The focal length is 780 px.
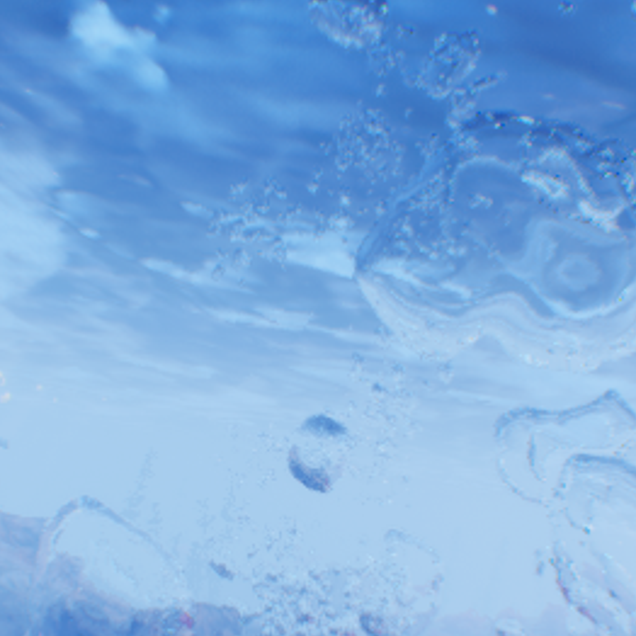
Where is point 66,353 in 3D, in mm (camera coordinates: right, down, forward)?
(-12431, 1919, 38071)

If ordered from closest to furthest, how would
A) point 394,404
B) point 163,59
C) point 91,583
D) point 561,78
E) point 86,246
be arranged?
point 561,78, point 163,59, point 91,583, point 86,246, point 394,404

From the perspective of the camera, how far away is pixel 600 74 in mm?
11098

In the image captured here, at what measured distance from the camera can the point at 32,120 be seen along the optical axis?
576 inches

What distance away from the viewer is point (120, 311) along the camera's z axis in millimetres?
27921

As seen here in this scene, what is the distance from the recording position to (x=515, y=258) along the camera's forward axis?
17628 mm

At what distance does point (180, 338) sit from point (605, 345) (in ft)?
51.5

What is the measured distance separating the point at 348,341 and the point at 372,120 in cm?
1461

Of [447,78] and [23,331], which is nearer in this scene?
[447,78]

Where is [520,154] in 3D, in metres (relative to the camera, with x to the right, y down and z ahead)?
(3.18, -2.44, 13.34)

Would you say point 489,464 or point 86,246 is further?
point 489,464

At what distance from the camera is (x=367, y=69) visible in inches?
461

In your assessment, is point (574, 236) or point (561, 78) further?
point (574, 236)

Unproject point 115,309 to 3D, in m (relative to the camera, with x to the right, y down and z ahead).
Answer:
(-7.20, -0.13, 27.66)

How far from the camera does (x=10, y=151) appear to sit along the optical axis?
52.7 feet

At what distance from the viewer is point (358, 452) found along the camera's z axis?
2528 inches

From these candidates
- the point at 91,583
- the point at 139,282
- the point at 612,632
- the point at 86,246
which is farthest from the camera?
the point at 612,632

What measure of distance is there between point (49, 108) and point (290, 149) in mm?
4182

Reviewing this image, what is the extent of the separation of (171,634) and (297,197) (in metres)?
9.51

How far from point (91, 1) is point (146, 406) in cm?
4613

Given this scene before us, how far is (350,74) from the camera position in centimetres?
1188

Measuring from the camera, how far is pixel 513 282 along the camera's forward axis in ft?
62.7

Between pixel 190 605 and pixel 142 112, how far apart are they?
33.3 ft
